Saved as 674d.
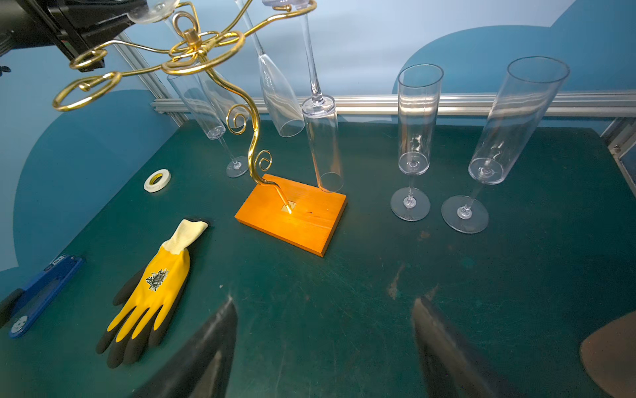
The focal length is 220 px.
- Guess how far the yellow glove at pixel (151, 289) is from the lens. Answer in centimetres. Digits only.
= 41.0
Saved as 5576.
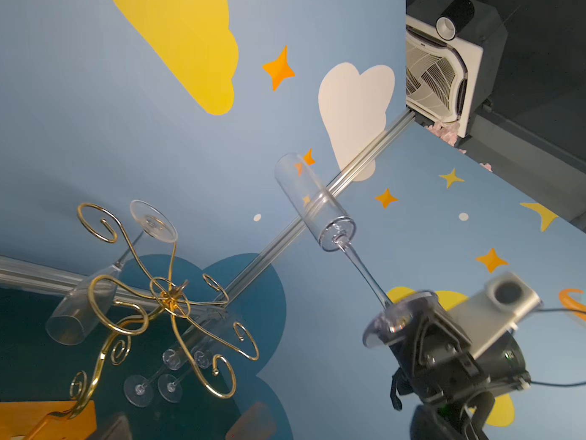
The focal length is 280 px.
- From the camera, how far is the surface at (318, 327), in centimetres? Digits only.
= 80.9
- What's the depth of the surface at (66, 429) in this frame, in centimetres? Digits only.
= 36.5
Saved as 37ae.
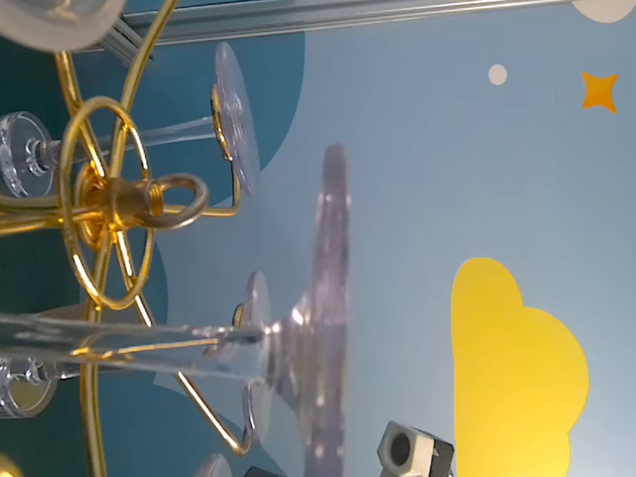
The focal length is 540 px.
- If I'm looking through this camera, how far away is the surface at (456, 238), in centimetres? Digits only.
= 70.5
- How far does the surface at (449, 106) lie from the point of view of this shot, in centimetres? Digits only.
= 69.5
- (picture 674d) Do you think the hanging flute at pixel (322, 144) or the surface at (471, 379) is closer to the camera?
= surface at (471, 379)
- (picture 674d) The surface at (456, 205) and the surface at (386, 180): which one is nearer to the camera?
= surface at (456, 205)
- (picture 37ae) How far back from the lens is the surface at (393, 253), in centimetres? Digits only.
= 71.4
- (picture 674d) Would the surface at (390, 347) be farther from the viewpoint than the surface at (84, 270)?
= No
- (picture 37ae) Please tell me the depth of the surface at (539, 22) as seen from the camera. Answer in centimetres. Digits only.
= 67.7
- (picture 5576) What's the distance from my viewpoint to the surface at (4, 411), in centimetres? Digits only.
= 32.4
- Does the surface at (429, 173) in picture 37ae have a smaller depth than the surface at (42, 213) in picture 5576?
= No
